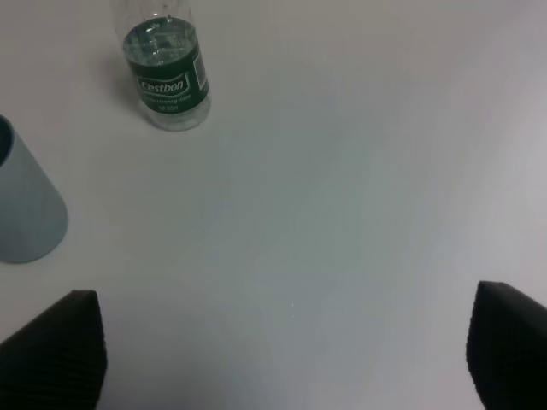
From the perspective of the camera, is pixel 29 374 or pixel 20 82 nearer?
pixel 29 374

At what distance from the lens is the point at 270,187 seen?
0.411 meters

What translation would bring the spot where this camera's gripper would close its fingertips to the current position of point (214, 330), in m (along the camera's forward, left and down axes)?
(0.223, 0.043, 0.050)

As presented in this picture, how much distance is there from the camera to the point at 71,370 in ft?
0.333

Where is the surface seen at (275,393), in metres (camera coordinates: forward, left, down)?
(0.316, -0.002, 0.113)

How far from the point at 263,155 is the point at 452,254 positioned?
169 millimetres

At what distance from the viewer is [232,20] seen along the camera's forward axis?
54.6 centimetres

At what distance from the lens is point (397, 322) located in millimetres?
338

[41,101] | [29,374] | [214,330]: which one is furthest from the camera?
[41,101]

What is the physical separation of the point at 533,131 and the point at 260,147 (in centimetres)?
22.6

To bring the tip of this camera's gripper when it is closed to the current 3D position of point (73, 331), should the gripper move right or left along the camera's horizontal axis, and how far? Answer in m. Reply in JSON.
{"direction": "left", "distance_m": 0.043}

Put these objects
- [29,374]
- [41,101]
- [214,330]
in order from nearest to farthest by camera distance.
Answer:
1. [29,374]
2. [214,330]
3. [41,101]

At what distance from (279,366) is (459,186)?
0.646 ft

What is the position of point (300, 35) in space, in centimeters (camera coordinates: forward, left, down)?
(52.5, -2.9, -17.6)

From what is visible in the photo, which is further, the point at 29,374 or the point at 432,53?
the point at 432,53

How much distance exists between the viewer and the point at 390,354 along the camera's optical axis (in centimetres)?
32.6

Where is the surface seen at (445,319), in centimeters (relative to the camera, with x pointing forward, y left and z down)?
(33.8, -11.3, 7.3)

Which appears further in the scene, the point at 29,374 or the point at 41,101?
the point at 41,101

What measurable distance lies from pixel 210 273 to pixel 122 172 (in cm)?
12.7

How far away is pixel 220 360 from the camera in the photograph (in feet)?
1.082

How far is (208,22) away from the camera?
0.548 meters

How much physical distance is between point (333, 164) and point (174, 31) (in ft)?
0.521

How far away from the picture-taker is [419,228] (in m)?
0.380

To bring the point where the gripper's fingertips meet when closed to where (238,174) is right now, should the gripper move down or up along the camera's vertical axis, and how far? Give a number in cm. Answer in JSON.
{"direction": "up", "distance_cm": 5.8}

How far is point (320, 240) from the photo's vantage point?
379mm

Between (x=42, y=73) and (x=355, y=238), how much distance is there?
0.353m

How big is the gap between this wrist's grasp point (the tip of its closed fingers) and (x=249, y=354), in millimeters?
222
